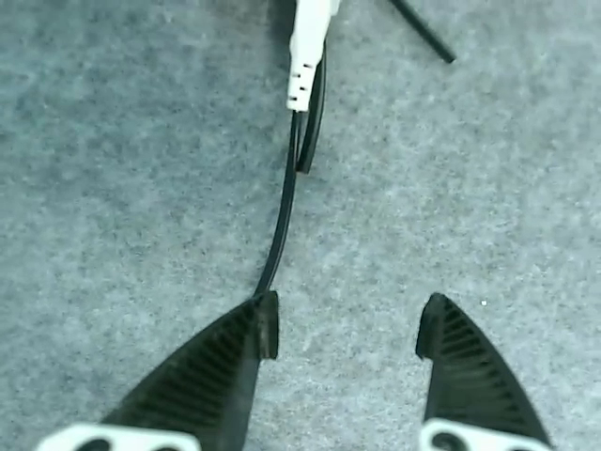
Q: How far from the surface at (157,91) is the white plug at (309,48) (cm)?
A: About 5.9 cm apart.
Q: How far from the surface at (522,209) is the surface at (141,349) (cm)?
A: About 16.1 cm apart.
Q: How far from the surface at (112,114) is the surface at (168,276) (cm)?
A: About 6.4 cm apart.
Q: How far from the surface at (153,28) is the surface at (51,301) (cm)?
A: About 11.2 cm apart.
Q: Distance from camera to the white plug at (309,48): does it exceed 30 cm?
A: no
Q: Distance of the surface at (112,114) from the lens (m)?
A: 0.155 m from the camera.
